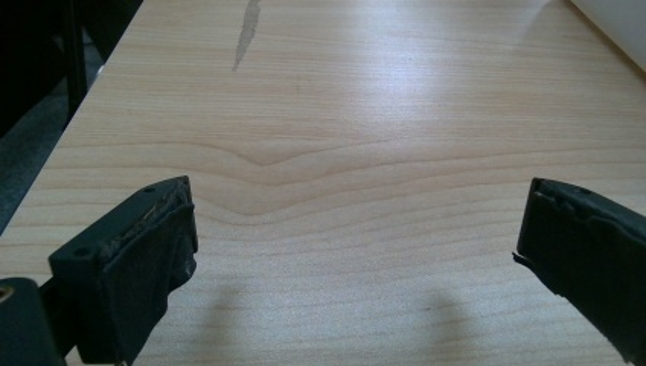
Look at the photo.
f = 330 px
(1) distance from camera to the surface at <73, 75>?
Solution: 97.6 centimeters
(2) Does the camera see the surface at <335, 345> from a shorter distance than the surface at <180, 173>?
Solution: yes
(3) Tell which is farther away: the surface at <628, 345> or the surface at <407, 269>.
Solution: the surface at <407, 269>
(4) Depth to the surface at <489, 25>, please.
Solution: 22.2 centimeters
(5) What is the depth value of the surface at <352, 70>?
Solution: 18.5 centimeters
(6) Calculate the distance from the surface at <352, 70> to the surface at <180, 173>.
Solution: 10.7 centimeters
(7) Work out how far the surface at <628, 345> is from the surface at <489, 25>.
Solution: 21.6 centimeters
